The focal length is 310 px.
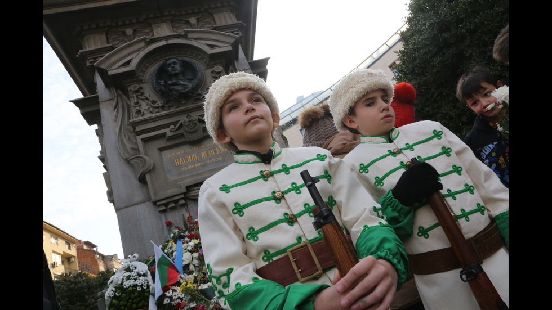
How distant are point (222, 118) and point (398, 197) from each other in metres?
1.21

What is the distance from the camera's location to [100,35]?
280 inches

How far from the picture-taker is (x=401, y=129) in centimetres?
230

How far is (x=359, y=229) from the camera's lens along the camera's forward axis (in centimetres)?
158

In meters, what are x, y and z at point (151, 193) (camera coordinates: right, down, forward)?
(-2.11, 0.66, 5.28)

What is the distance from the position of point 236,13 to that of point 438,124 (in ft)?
24.8

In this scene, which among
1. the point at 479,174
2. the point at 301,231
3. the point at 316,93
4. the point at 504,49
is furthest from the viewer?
the point at 316,93

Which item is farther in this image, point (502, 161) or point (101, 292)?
point (101, 292)

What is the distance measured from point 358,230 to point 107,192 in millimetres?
6267

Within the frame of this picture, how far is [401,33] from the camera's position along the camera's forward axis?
879cm

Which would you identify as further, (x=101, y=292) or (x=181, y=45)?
(x=181, y=45)

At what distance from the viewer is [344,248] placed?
1306 millimetres

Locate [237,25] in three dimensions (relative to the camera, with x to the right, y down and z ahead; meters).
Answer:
(-0.92, -3.15, 7.57)

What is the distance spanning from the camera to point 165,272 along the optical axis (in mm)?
3301

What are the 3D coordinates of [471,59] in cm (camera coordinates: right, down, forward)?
(436, -214, 696)

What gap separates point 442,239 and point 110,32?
790cm

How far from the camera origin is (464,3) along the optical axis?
6.55 m

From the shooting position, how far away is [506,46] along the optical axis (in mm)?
2557

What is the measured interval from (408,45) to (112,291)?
8.54 m

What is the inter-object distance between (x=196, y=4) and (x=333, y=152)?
241 inches

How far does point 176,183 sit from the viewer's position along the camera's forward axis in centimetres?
539

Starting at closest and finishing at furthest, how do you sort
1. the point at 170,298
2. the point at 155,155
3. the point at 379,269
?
the point at 379,269, the point at 170,298, the point at 155,155

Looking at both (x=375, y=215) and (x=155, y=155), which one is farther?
(x=155, y=155)
